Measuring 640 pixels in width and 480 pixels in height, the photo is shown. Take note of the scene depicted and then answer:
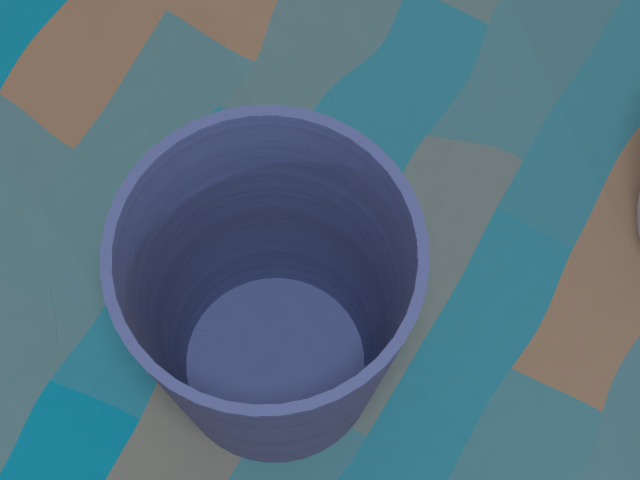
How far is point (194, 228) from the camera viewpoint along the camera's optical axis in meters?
0.583

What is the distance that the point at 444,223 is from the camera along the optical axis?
25.09 inches

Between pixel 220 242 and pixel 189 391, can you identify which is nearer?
pixel 189 391

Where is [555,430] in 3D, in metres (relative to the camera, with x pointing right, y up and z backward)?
(0.068, -0.055, -0.615)

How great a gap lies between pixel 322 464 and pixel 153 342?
0.235 feet

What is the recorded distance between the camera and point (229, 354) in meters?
0.620

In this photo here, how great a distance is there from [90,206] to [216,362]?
0.208 ft

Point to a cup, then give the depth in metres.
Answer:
(266,275), 0.626 metres

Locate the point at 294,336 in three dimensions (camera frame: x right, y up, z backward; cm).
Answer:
(-0.7, -2.8, -62.1)

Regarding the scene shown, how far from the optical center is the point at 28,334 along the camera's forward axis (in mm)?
627

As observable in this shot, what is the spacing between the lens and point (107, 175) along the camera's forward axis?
0.643 metres

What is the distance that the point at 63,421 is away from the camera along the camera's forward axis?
0.618 m

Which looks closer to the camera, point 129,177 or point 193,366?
point 129,177

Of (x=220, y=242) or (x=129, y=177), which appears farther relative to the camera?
(x=220, y=242)

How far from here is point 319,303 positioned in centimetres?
62.5

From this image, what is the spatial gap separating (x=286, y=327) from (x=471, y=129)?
8.5 cm

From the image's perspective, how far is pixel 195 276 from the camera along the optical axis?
604 millimetres

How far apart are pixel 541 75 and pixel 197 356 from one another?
137 mm
